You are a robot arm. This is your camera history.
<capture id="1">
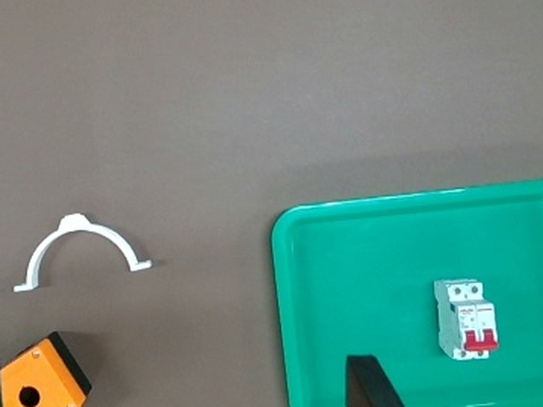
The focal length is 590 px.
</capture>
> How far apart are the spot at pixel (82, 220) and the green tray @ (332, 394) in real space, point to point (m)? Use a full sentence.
In the real scene, the spot at pixel (82, 220) and the green tray @ (332, 394) are separated by 0.335 m, point to point.
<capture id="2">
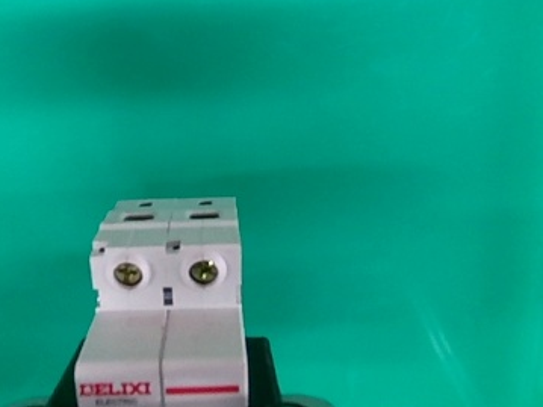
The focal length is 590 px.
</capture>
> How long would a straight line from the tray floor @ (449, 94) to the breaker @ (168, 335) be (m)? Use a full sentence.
As the crow flies, the tray floor @ (449, 94) to the breaker @ (168, 335) is 0.123 m.
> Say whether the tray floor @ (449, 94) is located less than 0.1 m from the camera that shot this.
No
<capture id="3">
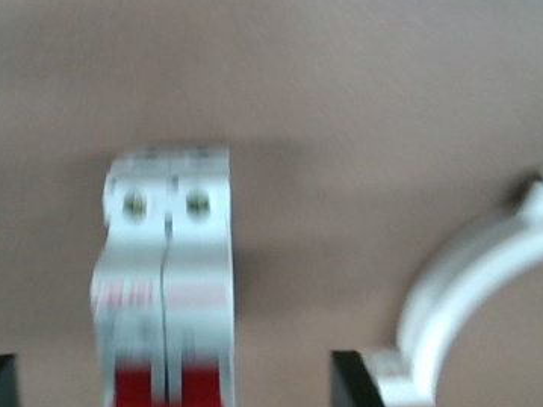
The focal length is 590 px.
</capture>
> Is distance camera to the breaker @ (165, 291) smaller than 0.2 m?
Yes
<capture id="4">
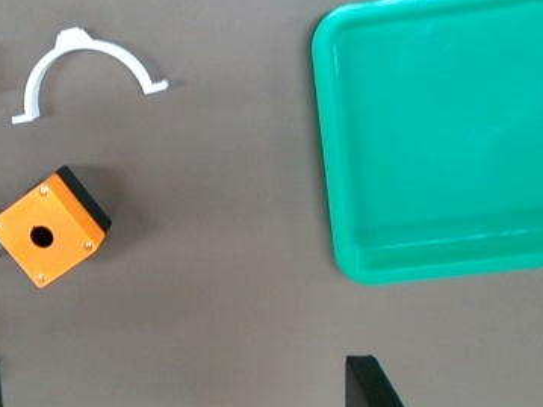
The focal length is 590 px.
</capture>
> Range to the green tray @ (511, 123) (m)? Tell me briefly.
The green tray @ (511, 123) is at a depth of 0.560 m.
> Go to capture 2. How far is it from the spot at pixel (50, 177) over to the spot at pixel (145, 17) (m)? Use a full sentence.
The distance separating the spot at pixel (50, 177) and the spot at pixel (145, 17) is roughly 0.066 m.
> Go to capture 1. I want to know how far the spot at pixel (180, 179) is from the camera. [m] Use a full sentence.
Seen from the camera, the spot at pixel (180, 179) lies at a depth of 0.650 m.
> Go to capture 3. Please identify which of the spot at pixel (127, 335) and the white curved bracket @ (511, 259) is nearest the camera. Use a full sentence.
The nearer to the camera, of the spot at pixel (127, 335) and the white curved bracket @ (511, 259), is the spot at pixel (127, 335).
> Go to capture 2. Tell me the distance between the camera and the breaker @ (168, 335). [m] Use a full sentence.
Seen from the camera, the breaker @ (168, 335) lies at a depth of 0.136 m.
